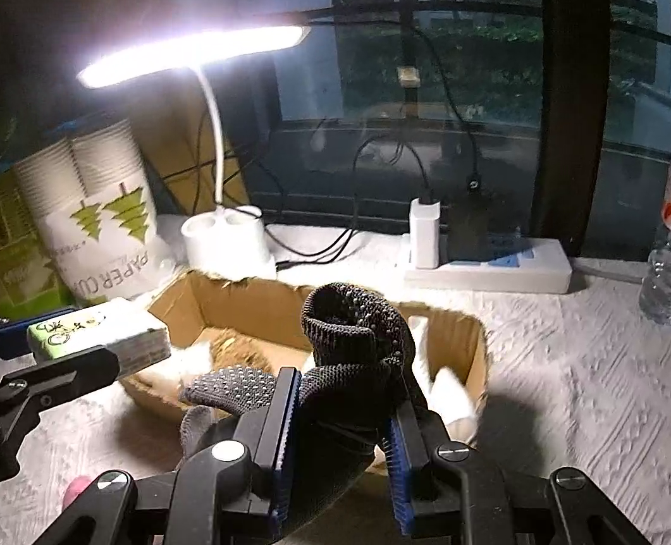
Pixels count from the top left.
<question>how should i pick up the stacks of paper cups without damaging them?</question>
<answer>grip gently so they don't crush</answer>
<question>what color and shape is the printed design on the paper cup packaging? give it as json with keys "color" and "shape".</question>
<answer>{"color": "green", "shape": "tree"}</answer>
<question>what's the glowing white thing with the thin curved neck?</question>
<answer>it's a desk lamp that's switched on.</answer>
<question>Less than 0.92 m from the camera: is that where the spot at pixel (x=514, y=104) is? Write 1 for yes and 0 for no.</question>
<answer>1</answer>
